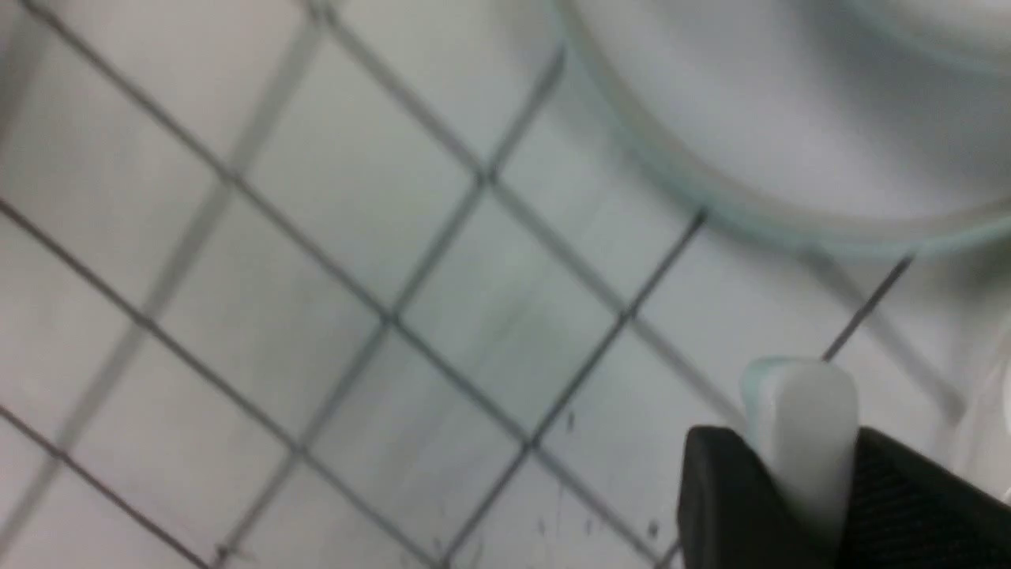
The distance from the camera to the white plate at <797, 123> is 169mm.
